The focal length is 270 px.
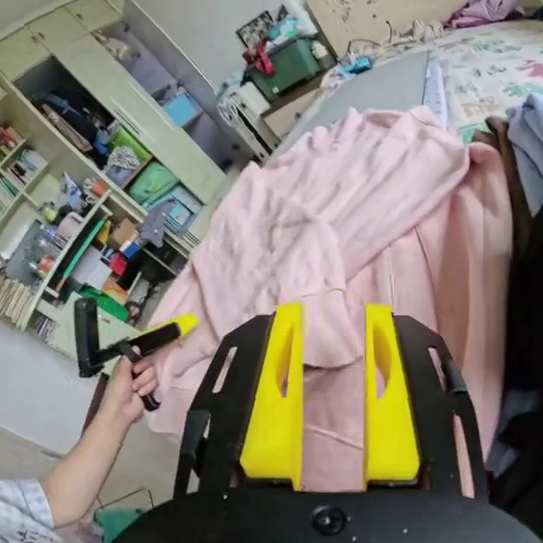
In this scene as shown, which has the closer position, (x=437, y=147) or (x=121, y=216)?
(x=437, y=147)

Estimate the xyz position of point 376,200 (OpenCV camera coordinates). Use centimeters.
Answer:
(15.0, -10.8, 37.4)

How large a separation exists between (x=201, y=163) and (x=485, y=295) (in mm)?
3253

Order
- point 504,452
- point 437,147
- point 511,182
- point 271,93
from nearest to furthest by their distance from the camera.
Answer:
point 504,452, point 511,182, point 437,147, point 271,93

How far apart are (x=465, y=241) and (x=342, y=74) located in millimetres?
1883

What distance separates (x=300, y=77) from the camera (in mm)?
2036

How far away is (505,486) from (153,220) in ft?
7.382

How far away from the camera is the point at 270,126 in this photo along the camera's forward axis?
221.8 cm

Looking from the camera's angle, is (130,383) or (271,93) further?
(271,93)

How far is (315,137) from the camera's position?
770mm

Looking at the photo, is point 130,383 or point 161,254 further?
point 161,254

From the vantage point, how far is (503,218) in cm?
20.3

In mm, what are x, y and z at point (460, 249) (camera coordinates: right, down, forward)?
(193, -29, 236)

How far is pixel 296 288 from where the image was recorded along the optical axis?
35.2cm

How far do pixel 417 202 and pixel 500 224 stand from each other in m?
0.129

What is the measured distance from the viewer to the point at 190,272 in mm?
668

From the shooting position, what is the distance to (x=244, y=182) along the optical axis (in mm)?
847

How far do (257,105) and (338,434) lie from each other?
2.673 meters

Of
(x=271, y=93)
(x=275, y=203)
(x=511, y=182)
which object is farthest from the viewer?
(x=271, y=93)

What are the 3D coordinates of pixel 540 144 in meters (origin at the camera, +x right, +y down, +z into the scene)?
(0.281, -0.159, 0.186)

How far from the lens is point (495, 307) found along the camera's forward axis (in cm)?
16.8

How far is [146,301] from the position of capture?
307.3cm

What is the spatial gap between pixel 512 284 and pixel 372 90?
1089 mm
